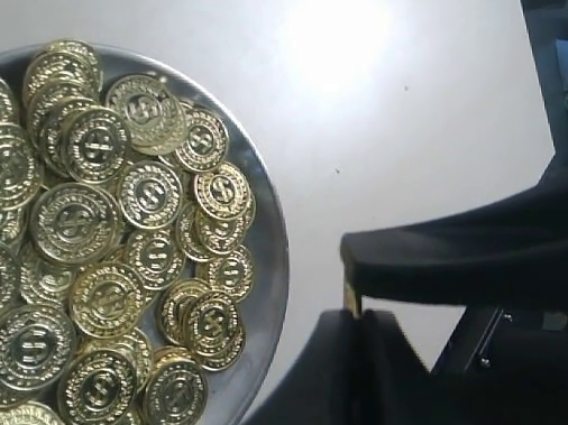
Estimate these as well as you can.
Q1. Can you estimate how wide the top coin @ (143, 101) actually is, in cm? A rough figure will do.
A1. About 3 centimetres, judging by the image.

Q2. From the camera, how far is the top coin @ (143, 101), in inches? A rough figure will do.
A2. Depth: 10 inches.

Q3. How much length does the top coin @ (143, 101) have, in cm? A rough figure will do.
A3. Best guess, 4 centimetres.

